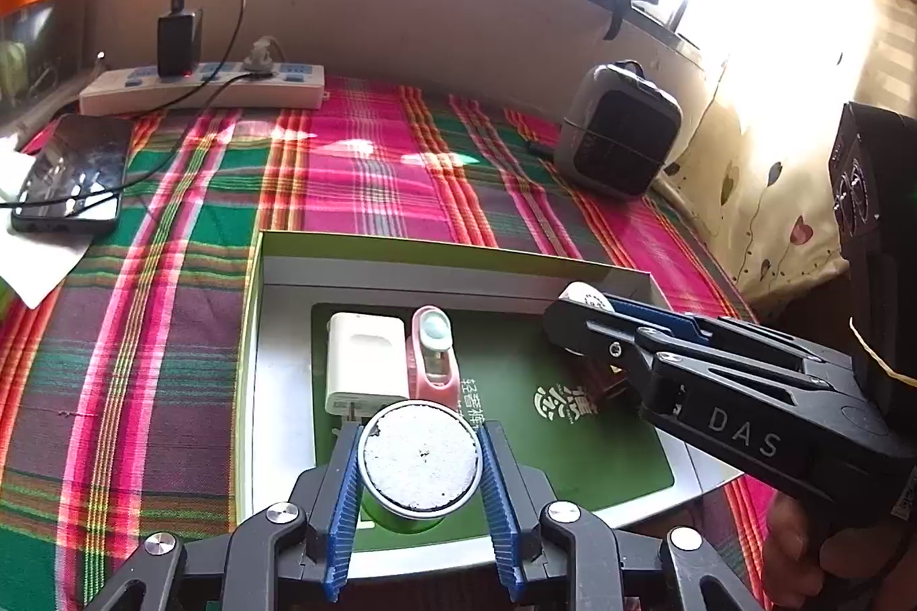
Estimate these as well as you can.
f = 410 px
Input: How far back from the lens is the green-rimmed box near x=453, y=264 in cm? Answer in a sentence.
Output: The green-rimmed box near x=453, y=264 appears at a camera distance of 21.1 cm.
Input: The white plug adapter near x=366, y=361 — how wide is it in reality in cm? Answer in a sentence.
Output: For the white plug adapter near x=366, y=361, the width is 3.2 cm.
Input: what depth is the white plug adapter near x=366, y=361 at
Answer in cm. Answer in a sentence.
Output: The range from the camera to the white plug adapter near x=366, y=361 is 16.5 cm.
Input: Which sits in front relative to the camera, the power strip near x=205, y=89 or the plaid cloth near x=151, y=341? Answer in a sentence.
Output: Of the power strip near x=205, y=89 and the plaid cloth near x=151, y=341, the shallower in depth is the plaid cloth.
